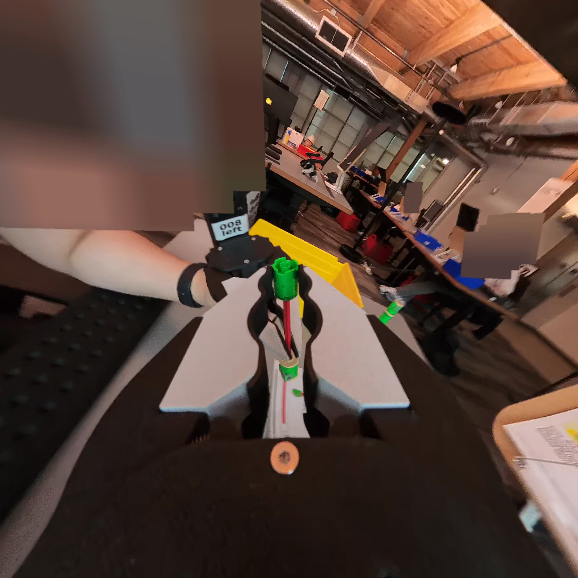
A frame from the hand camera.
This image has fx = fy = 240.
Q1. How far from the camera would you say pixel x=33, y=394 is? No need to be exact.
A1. 23 cm

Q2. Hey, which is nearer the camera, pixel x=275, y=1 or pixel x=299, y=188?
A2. Pixel x=299, y=188

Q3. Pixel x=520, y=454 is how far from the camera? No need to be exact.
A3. 32 cm

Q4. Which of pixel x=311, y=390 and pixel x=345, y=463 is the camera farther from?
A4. Pixel x=311, y=390

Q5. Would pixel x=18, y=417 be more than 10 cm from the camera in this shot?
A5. Yes

